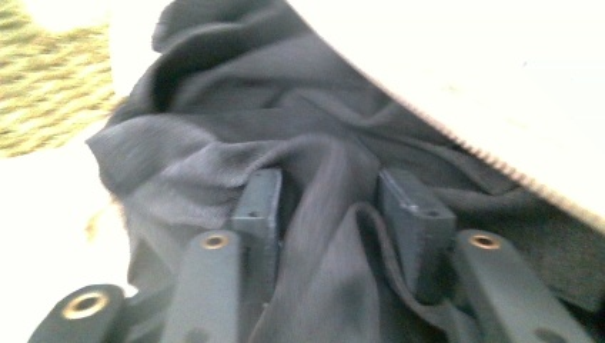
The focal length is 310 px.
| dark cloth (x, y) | <286, 163> |
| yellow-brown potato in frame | no |
